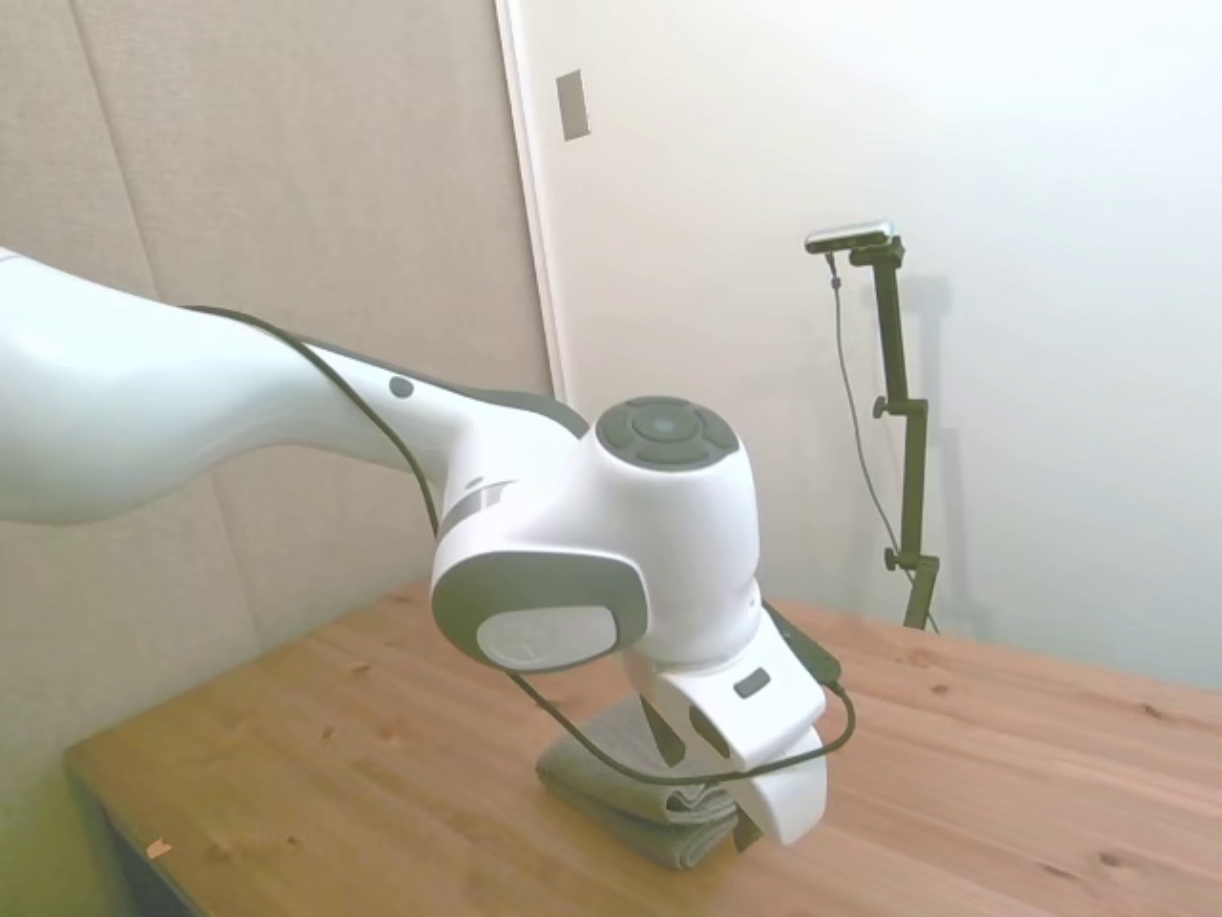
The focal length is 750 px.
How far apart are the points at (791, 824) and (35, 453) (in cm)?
41.1
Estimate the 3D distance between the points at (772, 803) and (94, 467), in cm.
36.8
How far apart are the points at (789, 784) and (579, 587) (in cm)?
17.2
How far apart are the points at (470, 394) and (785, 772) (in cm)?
28.6
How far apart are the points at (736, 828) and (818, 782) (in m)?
0.119
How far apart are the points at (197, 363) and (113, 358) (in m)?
0.036
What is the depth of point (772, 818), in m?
0.424
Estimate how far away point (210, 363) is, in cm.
34.6
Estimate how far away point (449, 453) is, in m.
0.457
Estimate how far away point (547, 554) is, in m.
0.363
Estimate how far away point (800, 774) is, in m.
0.417
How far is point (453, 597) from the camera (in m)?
0.371
